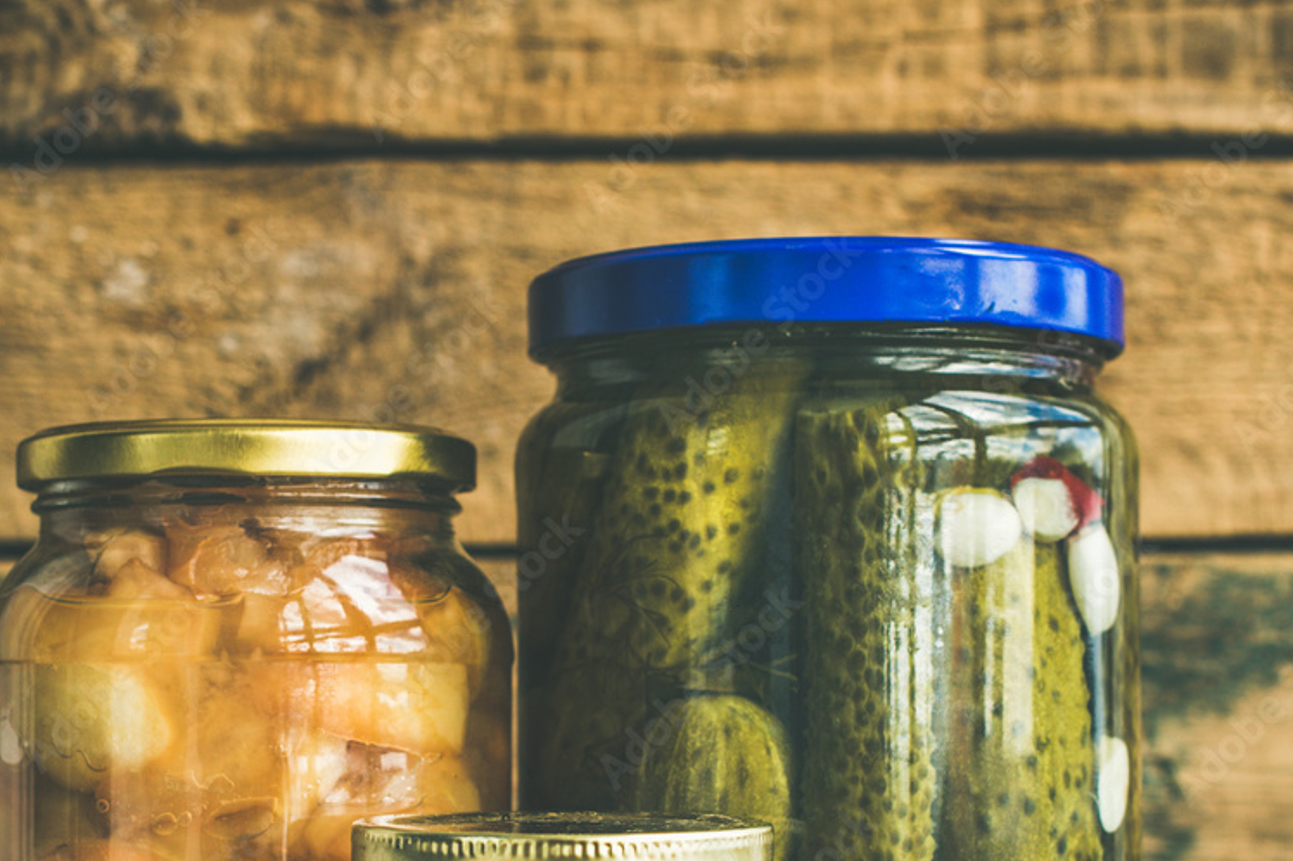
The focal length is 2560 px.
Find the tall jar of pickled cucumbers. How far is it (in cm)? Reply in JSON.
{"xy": [872, 673], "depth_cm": 44.8}
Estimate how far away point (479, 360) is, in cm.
58.0
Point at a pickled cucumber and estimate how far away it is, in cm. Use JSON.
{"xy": [866, 744], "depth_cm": 44.8}
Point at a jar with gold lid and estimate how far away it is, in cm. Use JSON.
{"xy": [206, 837], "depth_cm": 44.4}
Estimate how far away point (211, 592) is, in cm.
44.7
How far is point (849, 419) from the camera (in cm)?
45.1
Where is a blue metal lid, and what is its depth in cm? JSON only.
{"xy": [825, 289], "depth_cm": 44.8}
